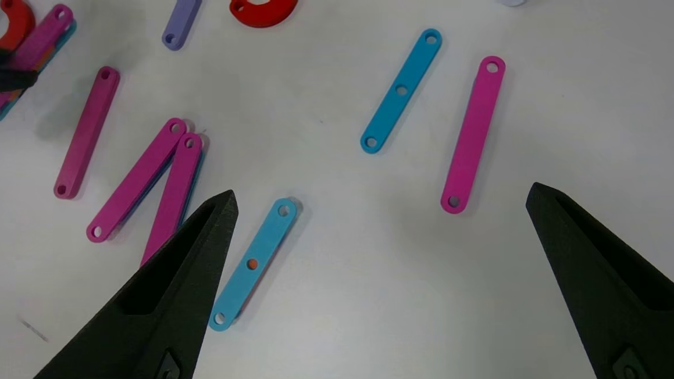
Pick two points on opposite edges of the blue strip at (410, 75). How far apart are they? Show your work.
Actual size ≈ 12.1 cm
Edges: (366, 152), (437, 30)
Size in pixels = sqrt((437 - 366)^2 + (152 - 30)^2) = 141 px
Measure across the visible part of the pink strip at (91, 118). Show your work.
Actual size ≈ 12.8 cm
Edges: (62, 198), (111, 68)
Size in pixels = sqrt((111 - 62)^2 + (198 - 68)^2) = 139 px
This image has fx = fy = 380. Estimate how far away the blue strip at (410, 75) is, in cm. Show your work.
Distance = focal length * actual size / size in pixels = 380 * 12.1 / 141 = 32.6 cm
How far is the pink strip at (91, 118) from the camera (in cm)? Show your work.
Distance = focal length * actual size / size in pixels = 380 * 12.8 / 139 = 35.0 cm
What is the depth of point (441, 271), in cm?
29.9
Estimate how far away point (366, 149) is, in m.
0.31
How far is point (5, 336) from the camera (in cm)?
33.3
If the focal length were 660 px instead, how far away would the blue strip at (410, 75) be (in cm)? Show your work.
Distance = focal length * actual size / size in pixels = 660 * 12.1 / 141 = 56.6 cm
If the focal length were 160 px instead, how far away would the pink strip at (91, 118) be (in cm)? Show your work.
Distance = focal length * actual size / size in pixels = 160 * 12.8 / 139 = 14.7 cm
